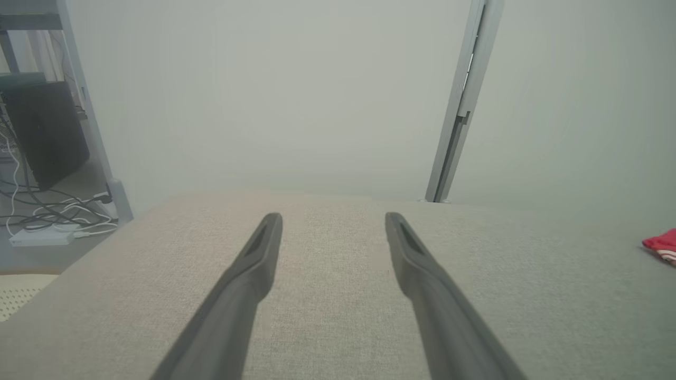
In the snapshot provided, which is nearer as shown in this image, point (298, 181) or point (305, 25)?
point (305, 25)

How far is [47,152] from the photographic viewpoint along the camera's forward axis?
3.828 ft

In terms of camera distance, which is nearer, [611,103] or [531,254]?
[531,254]

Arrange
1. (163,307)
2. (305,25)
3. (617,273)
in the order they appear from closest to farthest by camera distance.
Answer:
(163,307)
(617,273)
(305,25)

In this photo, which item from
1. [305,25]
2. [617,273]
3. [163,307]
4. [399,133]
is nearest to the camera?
[163,307]

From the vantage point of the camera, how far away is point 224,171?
29.60 inches

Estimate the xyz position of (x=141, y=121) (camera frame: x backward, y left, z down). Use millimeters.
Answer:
(-689, 529, -169)

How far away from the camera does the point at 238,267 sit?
0.075 m

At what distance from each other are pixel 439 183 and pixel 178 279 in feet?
2.284

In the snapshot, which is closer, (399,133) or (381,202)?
(381,202)

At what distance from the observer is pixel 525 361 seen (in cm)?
20.4

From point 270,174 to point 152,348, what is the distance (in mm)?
574

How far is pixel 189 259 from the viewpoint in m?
0.298

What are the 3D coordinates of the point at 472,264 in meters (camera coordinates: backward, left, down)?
(-0.305, -0.161, 0.096)

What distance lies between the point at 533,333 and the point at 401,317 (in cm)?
12.0

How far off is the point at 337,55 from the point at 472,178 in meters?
0.502

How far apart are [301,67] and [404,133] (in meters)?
0.312

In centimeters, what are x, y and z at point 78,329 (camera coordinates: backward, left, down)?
(-21.5, 22.6, 12.8)

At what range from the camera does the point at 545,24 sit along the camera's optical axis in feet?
1.857

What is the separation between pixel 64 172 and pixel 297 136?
1.456 m

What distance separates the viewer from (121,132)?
2.311 feet

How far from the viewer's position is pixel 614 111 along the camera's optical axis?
25.36 inches

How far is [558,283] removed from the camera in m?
0.287
